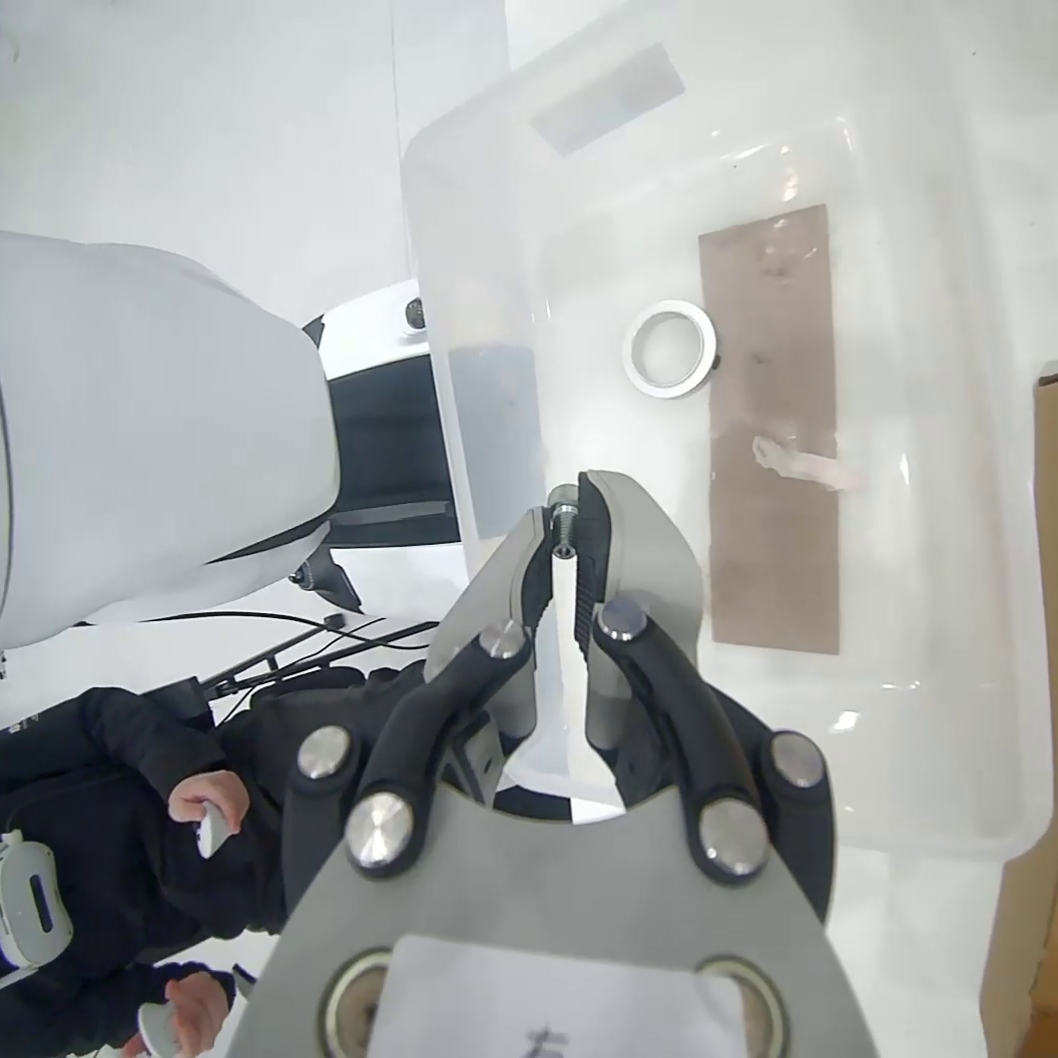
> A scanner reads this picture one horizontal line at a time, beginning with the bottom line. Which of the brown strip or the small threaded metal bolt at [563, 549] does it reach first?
the small threaded metal bolt
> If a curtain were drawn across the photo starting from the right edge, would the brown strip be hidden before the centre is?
yes
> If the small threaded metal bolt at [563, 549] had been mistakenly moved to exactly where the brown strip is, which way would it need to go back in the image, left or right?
left
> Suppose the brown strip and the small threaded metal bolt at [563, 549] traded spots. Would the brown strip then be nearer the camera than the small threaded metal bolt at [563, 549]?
yes
